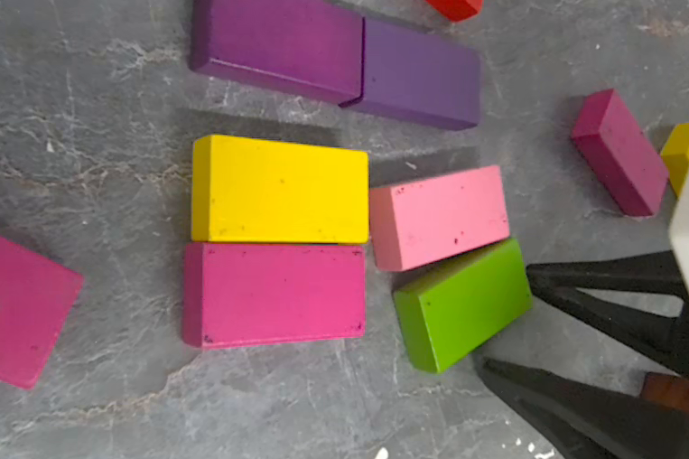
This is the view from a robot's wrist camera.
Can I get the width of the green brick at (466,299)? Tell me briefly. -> Best guess: 3.4 cm.
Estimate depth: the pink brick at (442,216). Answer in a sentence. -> It's roughly 22.8 cm from the lens.
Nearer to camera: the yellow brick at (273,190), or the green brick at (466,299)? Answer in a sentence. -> The closer one is the yellow brick.
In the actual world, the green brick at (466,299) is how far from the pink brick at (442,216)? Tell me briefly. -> 3.2 cm or so.
